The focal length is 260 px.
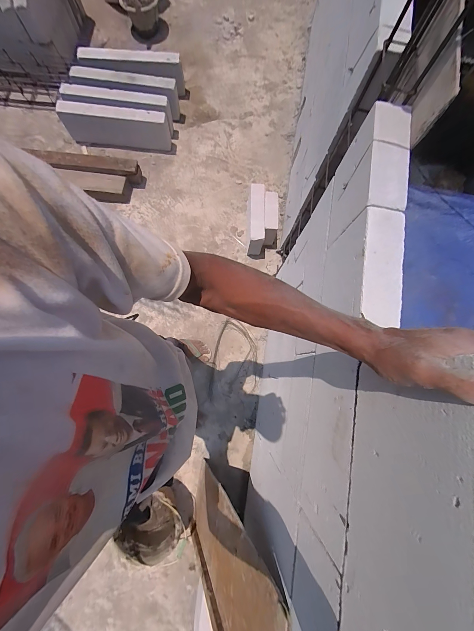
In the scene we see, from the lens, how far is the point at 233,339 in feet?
4.55

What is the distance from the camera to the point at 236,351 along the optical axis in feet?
4.53

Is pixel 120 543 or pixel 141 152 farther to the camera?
pixel 141 152

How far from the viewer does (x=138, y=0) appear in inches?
58.53

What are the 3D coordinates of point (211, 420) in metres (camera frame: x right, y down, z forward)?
(-0.129, 0.538, 1.322)

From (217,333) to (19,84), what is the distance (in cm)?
189.1

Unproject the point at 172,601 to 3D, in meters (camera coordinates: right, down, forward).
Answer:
(-0.282, 1.248, 1.122)

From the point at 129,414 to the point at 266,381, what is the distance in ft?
3.66

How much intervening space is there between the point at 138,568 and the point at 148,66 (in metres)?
2.49

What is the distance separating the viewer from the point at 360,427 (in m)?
0.38

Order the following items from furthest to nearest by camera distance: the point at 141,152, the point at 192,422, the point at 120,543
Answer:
the point at 141,152 > the point at 120,543 > the point at 192,422

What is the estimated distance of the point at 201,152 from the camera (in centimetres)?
154.0

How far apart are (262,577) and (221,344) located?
0.91 m

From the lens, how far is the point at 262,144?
1571mm

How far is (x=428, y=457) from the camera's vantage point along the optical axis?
0.25 m

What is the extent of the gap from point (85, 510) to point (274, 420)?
1.10 metres

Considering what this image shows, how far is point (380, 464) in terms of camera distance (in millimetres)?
323

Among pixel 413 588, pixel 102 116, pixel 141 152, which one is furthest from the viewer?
pixel 141 152

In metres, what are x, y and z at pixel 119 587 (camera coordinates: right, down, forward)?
(-0.509, 1.182, 1.119)

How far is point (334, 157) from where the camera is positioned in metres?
0.80

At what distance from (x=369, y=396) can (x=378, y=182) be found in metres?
0.40

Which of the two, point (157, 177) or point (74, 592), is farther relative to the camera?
point (157, 177)

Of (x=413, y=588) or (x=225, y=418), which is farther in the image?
(x=225, y=418)
